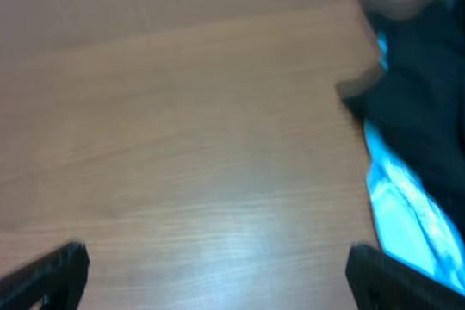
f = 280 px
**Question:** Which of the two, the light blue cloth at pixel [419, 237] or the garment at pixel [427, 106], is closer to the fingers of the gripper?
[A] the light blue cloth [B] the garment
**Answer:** A

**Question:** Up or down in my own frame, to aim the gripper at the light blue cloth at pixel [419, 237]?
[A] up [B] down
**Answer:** B

